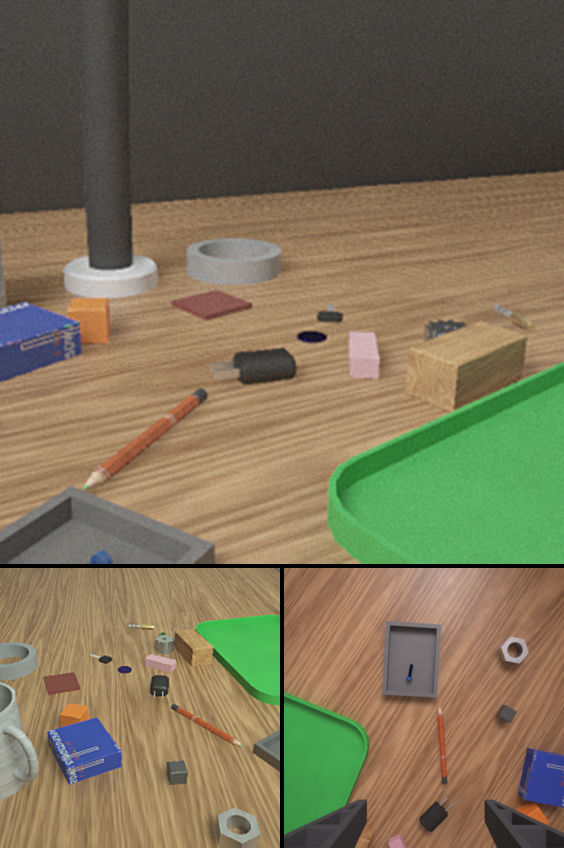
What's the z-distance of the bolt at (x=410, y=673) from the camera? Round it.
15 inches.

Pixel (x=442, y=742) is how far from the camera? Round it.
15 inches.

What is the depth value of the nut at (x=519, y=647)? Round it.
15 inches.

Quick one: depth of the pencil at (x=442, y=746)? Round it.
15 inches.

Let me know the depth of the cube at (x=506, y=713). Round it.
15 inches.

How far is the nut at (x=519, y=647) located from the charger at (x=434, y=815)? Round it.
12 inches.

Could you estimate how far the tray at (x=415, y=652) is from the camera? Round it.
15 inches.

